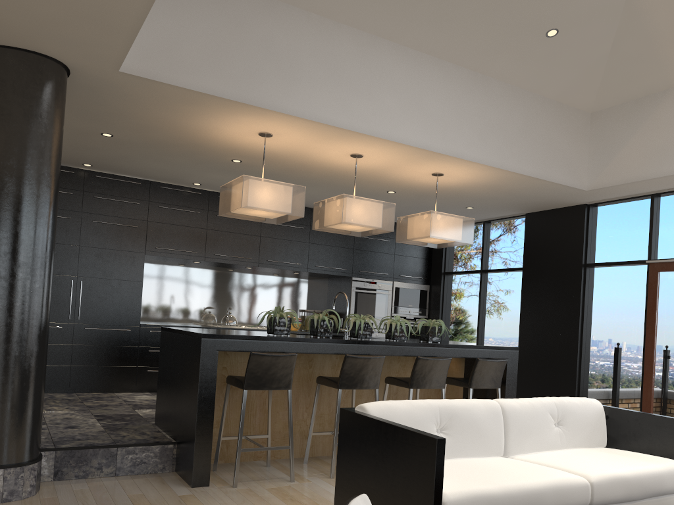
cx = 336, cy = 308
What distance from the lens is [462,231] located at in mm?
5605

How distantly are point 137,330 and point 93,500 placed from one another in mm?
3408

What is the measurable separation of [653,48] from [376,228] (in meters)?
2.81

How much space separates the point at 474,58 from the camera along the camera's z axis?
16.8 ft

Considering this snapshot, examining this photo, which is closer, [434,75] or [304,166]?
[434,75]

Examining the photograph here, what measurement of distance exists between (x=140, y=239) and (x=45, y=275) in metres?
3.25

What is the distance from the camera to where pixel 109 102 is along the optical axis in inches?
171

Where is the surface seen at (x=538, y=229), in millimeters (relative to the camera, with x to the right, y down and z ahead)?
(2510, -979, 7254)

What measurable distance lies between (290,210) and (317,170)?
142 centimetres

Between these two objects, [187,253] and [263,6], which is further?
[187,253]

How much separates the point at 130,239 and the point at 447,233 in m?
3.67

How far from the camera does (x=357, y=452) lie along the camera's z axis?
9.73 ft

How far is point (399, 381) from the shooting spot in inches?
198

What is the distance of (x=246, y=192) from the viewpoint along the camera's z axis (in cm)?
450

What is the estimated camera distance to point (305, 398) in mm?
5092

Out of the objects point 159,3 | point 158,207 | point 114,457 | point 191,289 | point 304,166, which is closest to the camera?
point 159,3

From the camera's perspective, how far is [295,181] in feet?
21.2

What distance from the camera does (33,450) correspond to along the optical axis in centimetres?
364

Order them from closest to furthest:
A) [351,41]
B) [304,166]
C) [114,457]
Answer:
[114,457] < [351,41] < [304,166]

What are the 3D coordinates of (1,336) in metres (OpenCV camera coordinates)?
(-2.01, 0.17, 3.48)

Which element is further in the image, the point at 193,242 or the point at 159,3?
the point at 193,242

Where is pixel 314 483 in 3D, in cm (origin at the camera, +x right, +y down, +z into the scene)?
(-17, 130, 430)

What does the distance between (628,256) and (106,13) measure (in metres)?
5.53
